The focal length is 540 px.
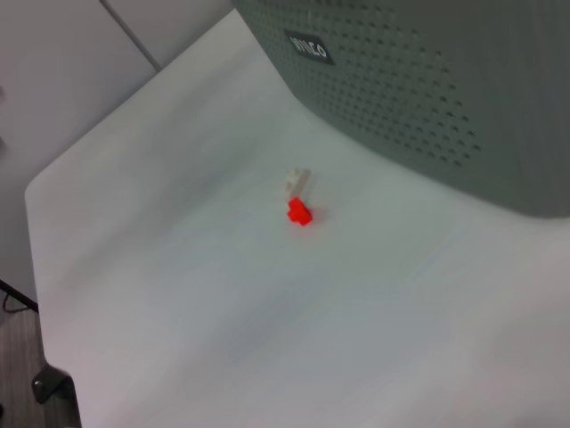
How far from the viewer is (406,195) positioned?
374 mm

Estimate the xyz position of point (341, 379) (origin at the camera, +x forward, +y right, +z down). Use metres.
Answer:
(0.311, 0.029, 0.094)

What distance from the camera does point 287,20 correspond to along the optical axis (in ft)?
1.161

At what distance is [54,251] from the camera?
59.9 cm

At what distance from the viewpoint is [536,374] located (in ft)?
0.847

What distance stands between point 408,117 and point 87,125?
0.591 metres

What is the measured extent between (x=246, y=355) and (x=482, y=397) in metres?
0.155

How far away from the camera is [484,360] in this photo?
275mm

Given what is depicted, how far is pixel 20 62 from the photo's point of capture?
69.6 cm

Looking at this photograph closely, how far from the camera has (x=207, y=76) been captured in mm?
683

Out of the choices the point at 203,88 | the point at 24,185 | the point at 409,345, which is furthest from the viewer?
the point at 24,185

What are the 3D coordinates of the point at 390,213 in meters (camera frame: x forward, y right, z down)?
(0.371, 0.069, -0.002)

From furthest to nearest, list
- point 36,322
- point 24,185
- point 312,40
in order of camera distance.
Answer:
point 36,322 → point 24,185 → point 312,40

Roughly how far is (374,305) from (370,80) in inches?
5.31

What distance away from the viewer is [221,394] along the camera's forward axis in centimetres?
35.0

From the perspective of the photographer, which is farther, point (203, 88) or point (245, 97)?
point (203, 88)

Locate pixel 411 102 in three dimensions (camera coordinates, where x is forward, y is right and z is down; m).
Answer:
(0.300, 0.067, -0.063)

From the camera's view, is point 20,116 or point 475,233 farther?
point 20,116

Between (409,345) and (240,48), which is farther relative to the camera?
(240,48)

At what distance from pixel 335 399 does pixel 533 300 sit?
119mm

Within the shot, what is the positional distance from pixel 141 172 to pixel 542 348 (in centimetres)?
46.5

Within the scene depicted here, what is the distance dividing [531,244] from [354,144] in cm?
17.7

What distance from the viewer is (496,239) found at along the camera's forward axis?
1.034 feet
